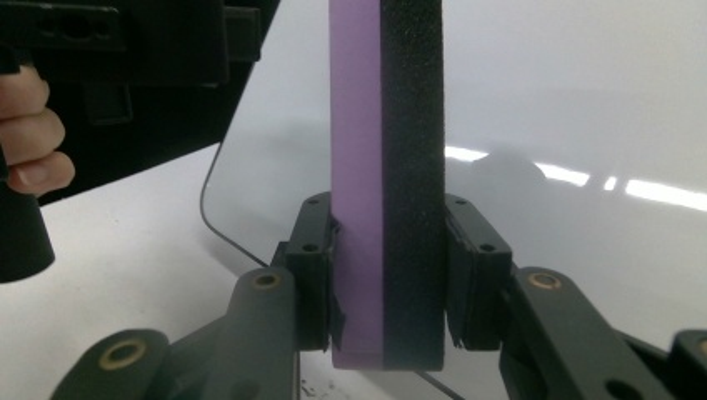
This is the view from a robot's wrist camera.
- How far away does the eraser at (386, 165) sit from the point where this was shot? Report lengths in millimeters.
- ~76 mm
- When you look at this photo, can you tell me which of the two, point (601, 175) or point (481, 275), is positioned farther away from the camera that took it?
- point (601, 175)
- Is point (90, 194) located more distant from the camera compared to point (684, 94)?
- yes
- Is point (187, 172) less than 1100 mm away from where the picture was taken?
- yes
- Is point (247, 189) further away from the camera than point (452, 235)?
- yes
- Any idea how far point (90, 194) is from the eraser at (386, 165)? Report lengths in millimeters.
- ~455 mm
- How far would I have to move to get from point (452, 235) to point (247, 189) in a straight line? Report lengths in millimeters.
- ~219 mm
